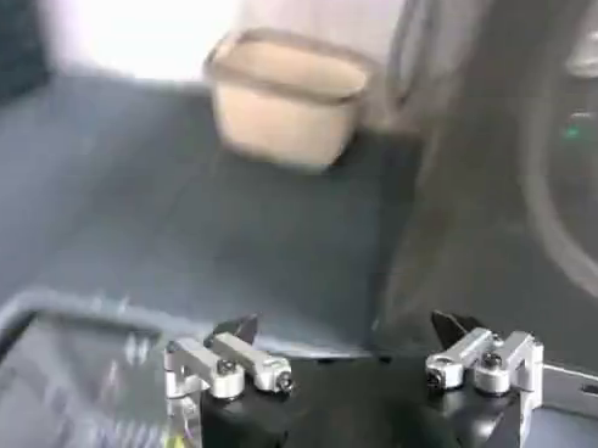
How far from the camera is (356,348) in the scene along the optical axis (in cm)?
53.8

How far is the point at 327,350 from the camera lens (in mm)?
536

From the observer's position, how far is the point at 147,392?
48.2cm

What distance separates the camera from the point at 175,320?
1.837 ft

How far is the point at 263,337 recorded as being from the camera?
548 mm

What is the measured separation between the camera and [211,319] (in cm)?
57.1
